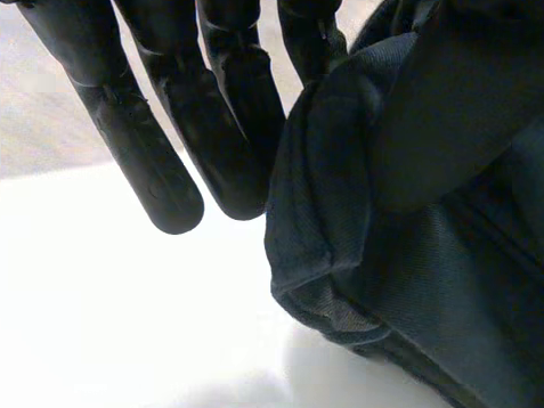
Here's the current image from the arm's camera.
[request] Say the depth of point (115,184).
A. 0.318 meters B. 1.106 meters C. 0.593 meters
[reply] C. 0.593 meters
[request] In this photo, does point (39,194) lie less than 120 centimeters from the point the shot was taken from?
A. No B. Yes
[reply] B. Yes
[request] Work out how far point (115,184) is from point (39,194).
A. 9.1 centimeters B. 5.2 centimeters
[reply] A. 9.1 centimeters
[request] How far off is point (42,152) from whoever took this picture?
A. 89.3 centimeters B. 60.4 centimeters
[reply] B. 60.4 centimeters
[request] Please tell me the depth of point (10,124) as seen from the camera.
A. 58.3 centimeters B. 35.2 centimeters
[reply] A. 58.3 centimeters
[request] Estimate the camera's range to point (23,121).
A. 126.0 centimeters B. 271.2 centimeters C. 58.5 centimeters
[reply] C. 58.5 centimeters
